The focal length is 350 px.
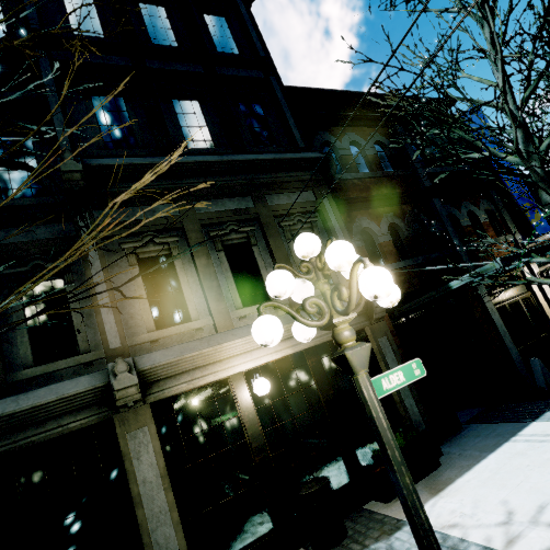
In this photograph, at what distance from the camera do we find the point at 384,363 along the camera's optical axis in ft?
23.7

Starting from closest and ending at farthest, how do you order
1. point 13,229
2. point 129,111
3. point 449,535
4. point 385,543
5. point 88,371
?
1. point 449,535
2. point 385,543
3. point 88,371
4. point 13,229
5. point 129,111

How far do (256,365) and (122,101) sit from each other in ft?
20.5

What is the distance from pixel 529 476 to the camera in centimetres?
475

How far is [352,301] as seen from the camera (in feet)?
8.74

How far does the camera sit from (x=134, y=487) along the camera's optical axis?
508cm

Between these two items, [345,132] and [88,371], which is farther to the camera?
[345,132]

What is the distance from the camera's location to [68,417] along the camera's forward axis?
5384mm

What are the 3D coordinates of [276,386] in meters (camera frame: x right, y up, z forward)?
(0.06, -2.08, 6.47)

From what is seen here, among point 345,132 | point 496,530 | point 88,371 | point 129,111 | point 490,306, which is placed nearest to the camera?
point 496,530

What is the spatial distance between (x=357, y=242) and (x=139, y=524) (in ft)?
23.2

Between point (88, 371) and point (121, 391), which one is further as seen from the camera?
point (88, 371)

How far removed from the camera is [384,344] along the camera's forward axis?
24.6 ft

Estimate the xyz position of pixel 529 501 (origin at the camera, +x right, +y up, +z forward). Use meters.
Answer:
(3.33, -2.96, 4.19)

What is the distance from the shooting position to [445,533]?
4.29 meters

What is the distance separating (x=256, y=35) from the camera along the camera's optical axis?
10034 mm

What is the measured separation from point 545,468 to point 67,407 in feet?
23.4

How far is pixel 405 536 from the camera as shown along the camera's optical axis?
15.1 feet

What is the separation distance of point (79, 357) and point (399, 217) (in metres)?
8.30

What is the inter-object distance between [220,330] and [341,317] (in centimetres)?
394

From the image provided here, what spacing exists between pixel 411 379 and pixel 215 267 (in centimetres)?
485

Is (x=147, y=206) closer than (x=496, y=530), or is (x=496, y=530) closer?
(x=496, y=530)

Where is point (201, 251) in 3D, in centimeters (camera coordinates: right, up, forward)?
(-138, 43, 688)
